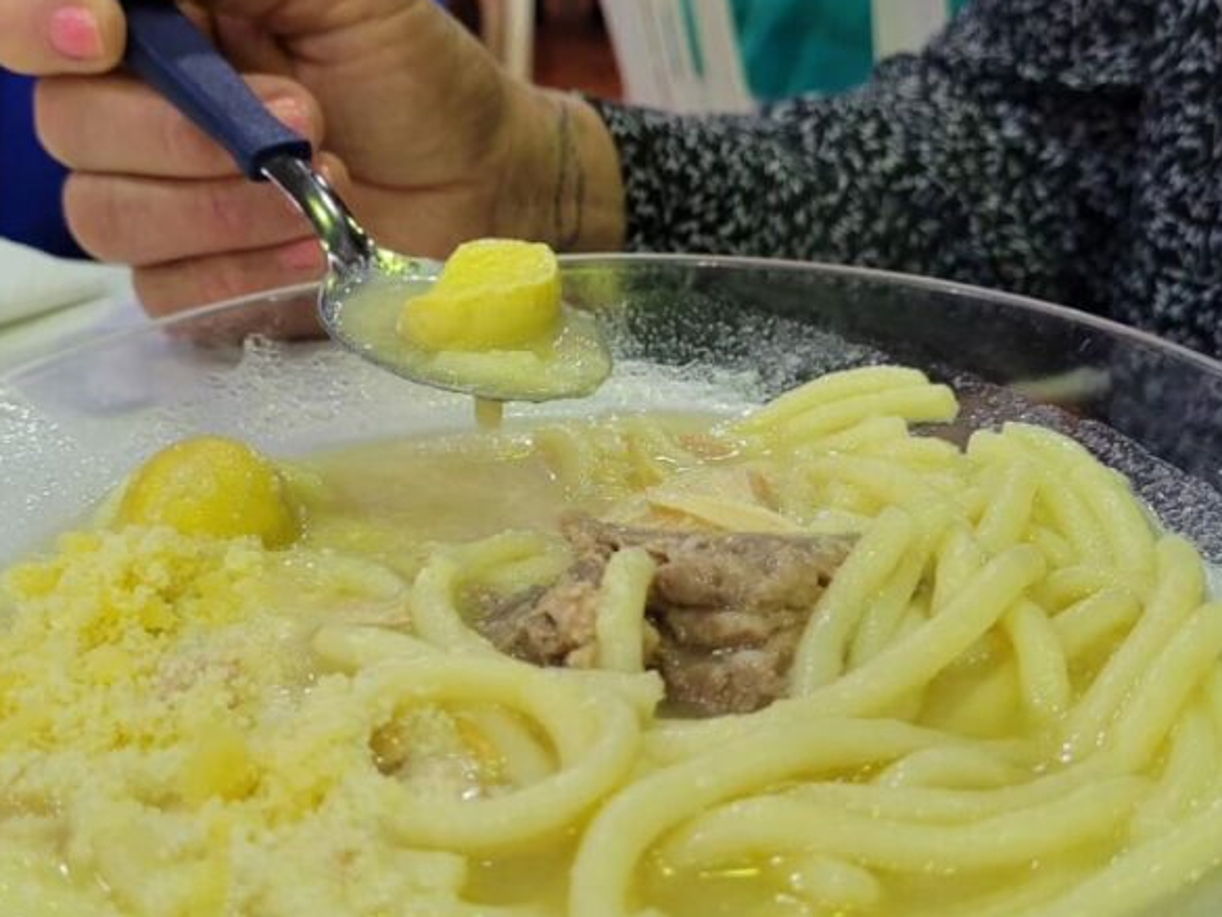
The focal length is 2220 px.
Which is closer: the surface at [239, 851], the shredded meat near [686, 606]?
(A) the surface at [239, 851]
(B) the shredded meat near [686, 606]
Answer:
(A)
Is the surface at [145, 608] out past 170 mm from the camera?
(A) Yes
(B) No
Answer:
(A)
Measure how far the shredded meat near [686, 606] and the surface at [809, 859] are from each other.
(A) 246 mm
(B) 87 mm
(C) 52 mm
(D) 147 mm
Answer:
(C)
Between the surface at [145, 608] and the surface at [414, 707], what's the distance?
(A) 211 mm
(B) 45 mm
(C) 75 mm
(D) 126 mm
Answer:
(B)
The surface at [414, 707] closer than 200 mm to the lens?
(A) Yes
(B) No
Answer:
(B)
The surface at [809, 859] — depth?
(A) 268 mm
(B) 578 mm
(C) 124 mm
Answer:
(A)
